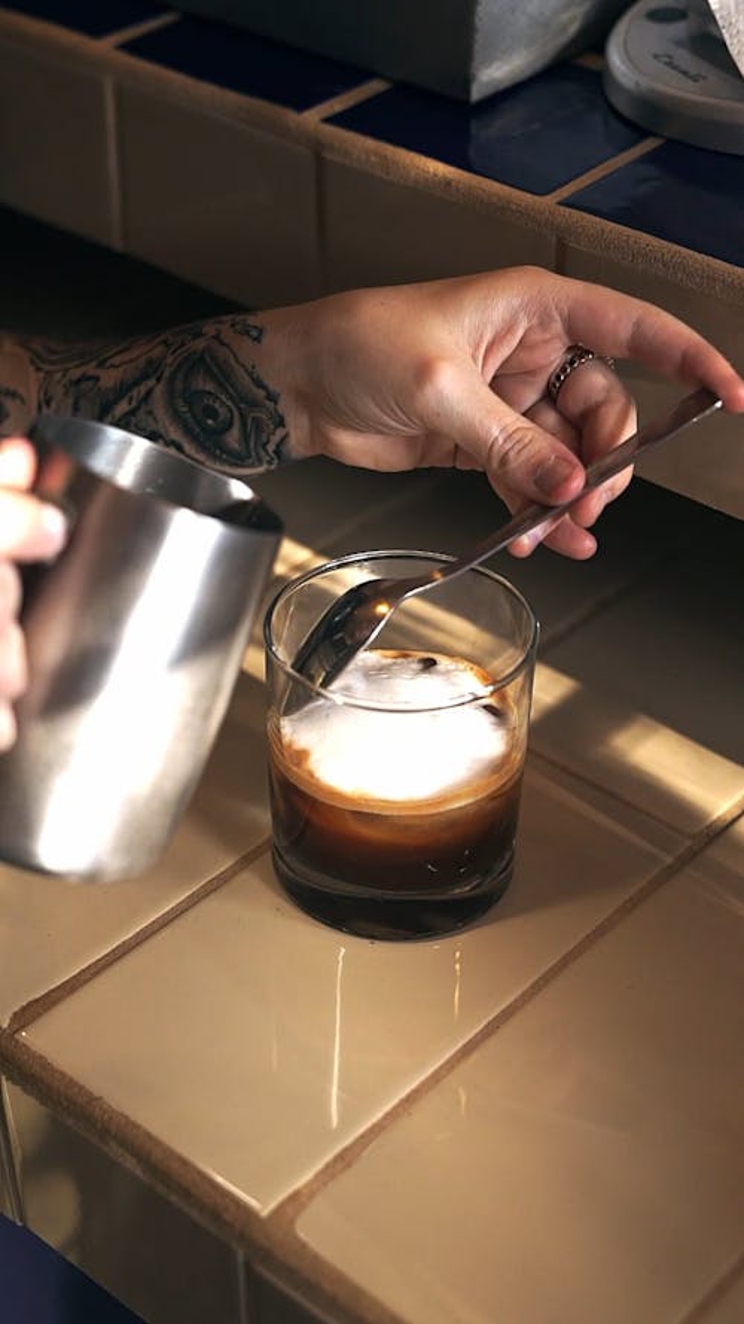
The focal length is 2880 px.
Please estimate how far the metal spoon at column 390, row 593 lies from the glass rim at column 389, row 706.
I'd say 34 mm.
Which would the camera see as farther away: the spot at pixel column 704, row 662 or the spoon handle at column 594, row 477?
That's the spot at pixel column 704, row 662.
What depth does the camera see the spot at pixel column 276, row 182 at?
Its depth is about 991 mm.
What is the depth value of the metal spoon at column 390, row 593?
Close to 831 mm.
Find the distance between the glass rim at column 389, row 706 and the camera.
822 mm or so.
